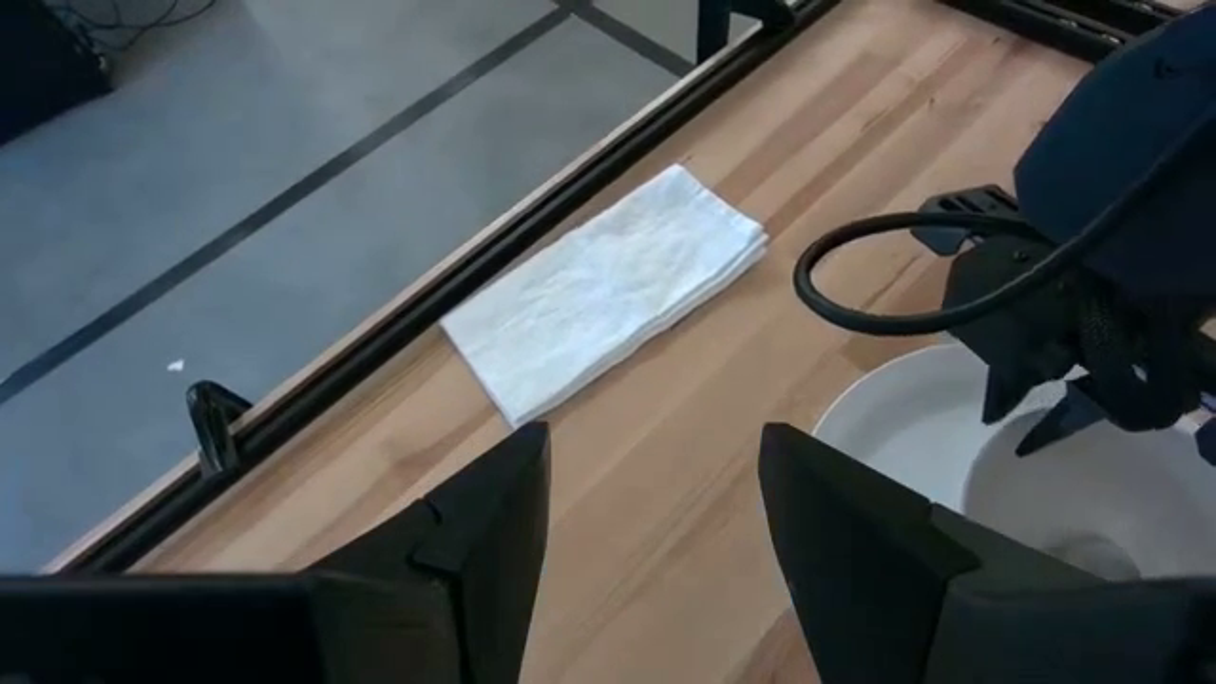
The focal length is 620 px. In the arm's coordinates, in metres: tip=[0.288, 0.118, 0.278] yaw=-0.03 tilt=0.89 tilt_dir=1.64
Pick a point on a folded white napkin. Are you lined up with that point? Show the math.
Folded white napkin: at (608, 285)
Going straight down, the gripper lands at: (688, 635)
Offset right in the image ≈ -0.046 m
Offset up in the image ≈ 0.243 m
Image right, in the arm's axes = (cos(yaw), sin(yaw)) = (cos(-0.03), sin(-0.03)) = (1.000, -0.030)
Image up, in the arm's axes = (-sin(yaw), cos(yaw)) = (0.030, 1.000)
Move = offset right × image right + offset up × image up = -0.046 × (1.000, -0.030) + 0.243 × (0.030, 1.000) = (-0.039, 0.244) m
Target = tip + move = (0.288, 0.118) + (-0.039, 0.244) = (0.249, 0.362) m
Distance to move = √((-0.039)² + 0.244²) = 0.247 m
Lined up (within 0.02 m)? 0.247 ≥ 0.02, so no
